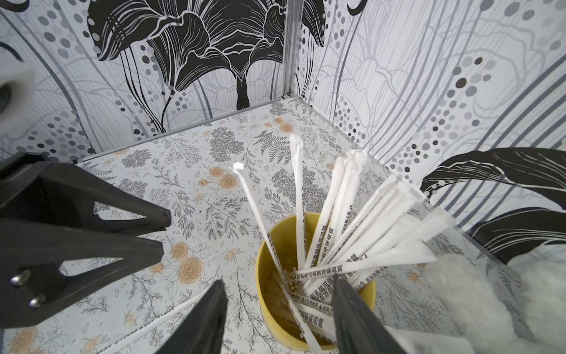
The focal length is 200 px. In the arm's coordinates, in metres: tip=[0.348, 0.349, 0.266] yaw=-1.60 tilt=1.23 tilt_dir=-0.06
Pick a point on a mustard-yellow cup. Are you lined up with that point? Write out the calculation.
Mustard-yellow cup: at (286, 333)
Spot straight below the gripper: (272, 327)
Error right in the picture: about 0.011 m
Error up in the picture: about -0.004 m
Picture right, in the arm's axes = (cos(yaw), sin(yaw)) = (cos(-1.60), sin(-1.60)) = (-0.029, -1.000)
Picture up, in the arm's axes = (-sin(yaw), cos(yaw)) = (1.000, -0.029)
Move = error right * picture right + error up * picture up = 0.011 * (-0.029, -1.000) + (-0.004) * (1.000, -0.029) = (-0.004, -0.011) m
Goal = tip + move = (0.348, 0.349) + (-0.004, -0.011) = (0.344, 0.338) m
Length of the move = sqrt((-0.004)^2 + (-0.011)^2) = 0.012 m
Lined up (within 0.02 m)? 0.012 < 0.02, so yes
